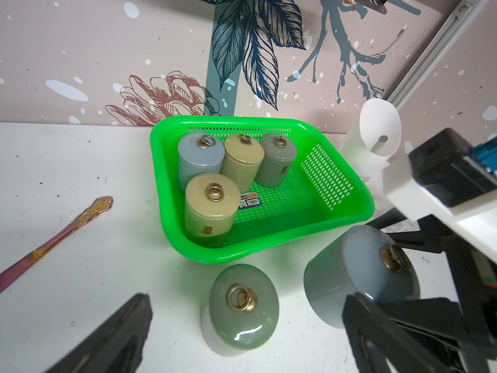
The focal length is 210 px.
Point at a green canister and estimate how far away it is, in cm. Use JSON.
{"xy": [280, 149], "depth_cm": 41.5}
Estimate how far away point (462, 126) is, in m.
0.601
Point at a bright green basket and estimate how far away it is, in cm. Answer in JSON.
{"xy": [321, 200], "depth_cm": 47.9}
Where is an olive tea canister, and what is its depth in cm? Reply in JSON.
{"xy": [212, 204], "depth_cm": 28.1}
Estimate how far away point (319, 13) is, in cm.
50.1
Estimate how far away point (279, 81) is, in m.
0.588
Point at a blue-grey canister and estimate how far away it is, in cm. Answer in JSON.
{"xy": [201, 152], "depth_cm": 34.5}
